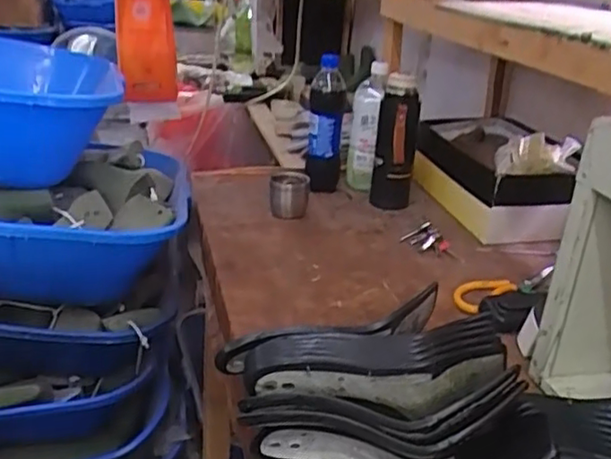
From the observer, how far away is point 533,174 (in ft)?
3.021

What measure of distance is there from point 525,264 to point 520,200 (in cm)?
9.3

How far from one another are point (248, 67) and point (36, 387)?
116.3 centimetres

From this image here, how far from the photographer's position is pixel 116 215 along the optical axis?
3.436 ft

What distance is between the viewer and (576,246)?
0.591 meters

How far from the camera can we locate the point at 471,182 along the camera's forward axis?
111.6 cm

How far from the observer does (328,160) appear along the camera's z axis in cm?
109.4

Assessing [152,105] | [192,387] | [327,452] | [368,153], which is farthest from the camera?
[152,105]

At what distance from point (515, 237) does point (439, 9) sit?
34.9cm

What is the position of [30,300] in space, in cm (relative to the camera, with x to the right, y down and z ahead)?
(-44.0, 11.4, 102.8)

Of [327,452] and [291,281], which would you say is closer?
[327,452]

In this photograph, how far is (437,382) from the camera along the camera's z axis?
0.551 meters

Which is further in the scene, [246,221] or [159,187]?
[159,187]

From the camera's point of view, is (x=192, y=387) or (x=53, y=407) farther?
(x=192, y=387)

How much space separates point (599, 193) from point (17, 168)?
806 mm

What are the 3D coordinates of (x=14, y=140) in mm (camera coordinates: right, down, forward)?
(-425, -130, 941)

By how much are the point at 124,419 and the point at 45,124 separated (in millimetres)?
562

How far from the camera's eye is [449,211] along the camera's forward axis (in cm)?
103.8

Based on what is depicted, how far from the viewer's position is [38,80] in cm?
135.5

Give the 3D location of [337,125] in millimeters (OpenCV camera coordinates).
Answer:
(52, -171, 1052)

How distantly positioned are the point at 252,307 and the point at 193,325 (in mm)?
832

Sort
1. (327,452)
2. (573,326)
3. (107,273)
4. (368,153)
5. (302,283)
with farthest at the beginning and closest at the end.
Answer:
1. (368,153)
2. (107,273)
3. (302,283)
4. (573,326)
5. (327,452)

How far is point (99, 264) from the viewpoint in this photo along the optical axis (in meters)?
0.947
